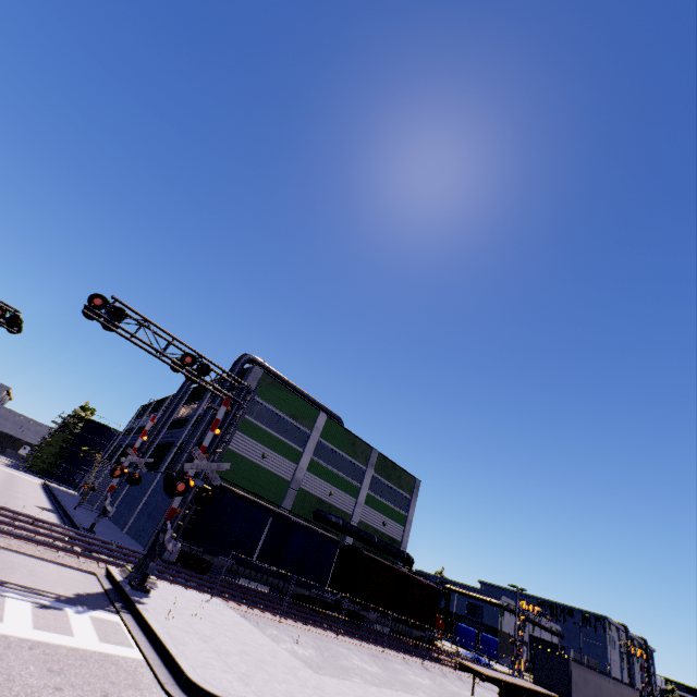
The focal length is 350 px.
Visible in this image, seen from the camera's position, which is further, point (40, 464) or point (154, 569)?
point (40, 464)

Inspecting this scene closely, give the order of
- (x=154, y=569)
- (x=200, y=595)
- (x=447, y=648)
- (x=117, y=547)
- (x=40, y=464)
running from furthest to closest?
1. (x=40, y=464)
2. (x=447, y=648)
3. (x=117, y=547)
4. (x=200, y=595)
5. (x=154, y=569)

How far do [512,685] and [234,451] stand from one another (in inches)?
919

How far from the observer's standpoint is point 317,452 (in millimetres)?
33062

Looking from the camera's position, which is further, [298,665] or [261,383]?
[261,383]

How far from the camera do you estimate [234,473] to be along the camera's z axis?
27328 mm

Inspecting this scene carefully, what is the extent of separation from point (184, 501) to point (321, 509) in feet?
66.1

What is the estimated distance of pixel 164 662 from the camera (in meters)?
8.05

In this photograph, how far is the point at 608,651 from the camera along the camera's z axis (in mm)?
77625

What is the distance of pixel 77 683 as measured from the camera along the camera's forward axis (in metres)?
6.06

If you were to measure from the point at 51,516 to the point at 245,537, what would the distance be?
13.5 m

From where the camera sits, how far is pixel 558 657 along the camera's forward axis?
1035 inches

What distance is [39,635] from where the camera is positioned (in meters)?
7.16

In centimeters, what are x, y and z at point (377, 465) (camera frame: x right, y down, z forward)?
(313, 1268, 3775)

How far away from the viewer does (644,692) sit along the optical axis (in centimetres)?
5012

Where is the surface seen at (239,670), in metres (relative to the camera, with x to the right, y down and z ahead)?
(-2.76, 8.10, 8.77)

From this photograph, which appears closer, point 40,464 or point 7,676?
point 7,676

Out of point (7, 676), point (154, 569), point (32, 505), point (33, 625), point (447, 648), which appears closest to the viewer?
point (7, 676)

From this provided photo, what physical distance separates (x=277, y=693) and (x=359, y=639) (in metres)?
16.7

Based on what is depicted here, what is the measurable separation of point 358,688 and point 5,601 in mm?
10335

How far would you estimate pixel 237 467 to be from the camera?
27.6 m

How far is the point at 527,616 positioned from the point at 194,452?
302ft

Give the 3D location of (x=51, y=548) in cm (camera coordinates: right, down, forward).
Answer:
(-1138, 767, 1337)
